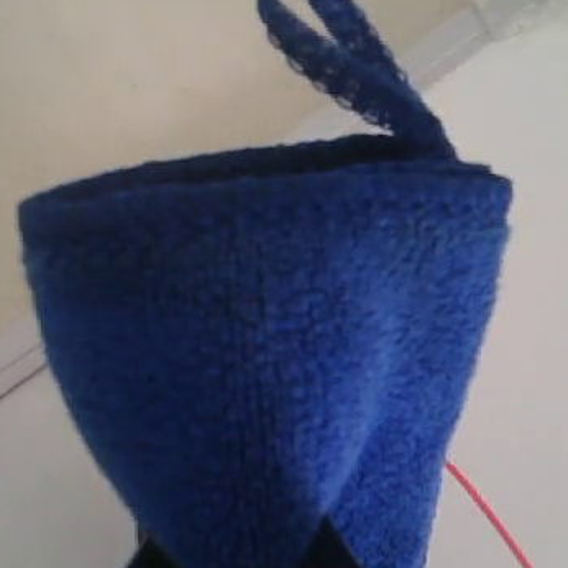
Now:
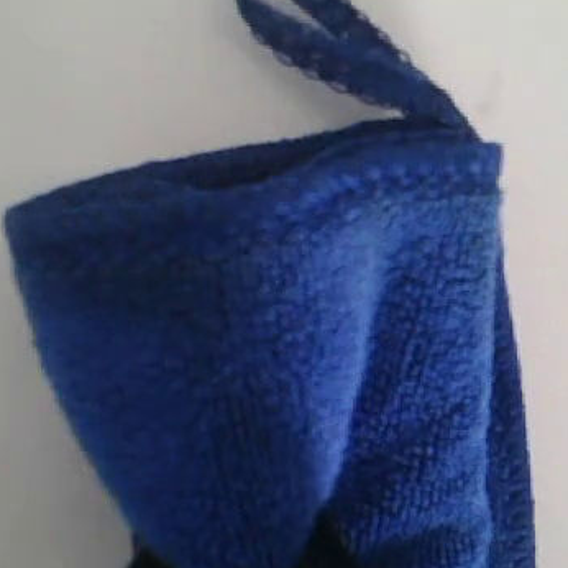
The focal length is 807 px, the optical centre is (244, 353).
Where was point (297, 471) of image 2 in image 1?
moved
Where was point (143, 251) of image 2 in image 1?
moved
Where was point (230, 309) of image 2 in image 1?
moved
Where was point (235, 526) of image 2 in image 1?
moved
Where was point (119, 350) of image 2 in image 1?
moved
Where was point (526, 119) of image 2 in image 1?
hidden
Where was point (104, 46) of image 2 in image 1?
hidden
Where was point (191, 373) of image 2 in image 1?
moved
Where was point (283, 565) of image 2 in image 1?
on the gripper
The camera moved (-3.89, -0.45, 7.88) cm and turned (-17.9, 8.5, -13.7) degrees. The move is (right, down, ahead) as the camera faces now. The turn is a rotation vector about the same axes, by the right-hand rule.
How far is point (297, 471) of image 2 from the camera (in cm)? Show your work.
Same point in image 1: it moved, so can't triangulate
Depth ≈ 9.6 cm
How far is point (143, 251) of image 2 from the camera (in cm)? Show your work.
Same point in image 1: it moved, so can't triangulate
Depth ≈ 8.9 cm
